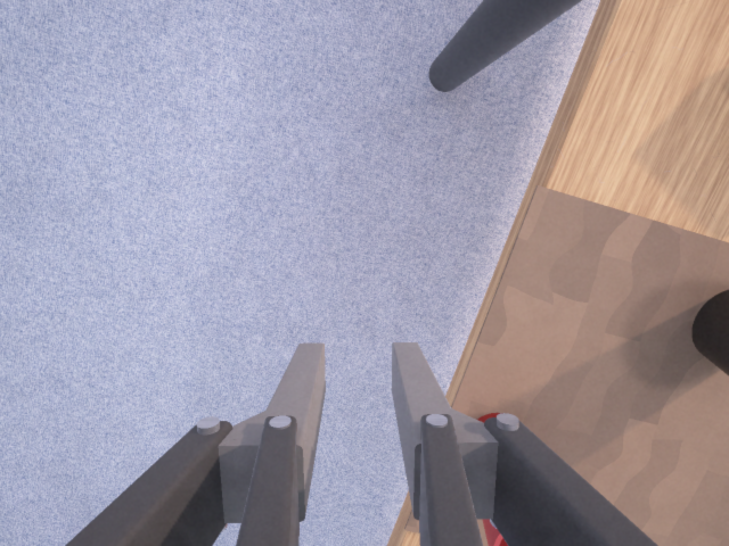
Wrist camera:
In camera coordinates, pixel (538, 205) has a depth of 282 mm.
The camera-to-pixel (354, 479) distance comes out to 1429 mm.
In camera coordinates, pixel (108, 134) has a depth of 1112 mm.
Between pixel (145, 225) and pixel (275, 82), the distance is 543 mm.
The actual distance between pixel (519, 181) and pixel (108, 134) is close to 1133 mm.
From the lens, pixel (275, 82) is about 1087 mm away.
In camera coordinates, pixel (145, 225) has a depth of 1180 mm.
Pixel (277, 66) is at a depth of 1077 mm.
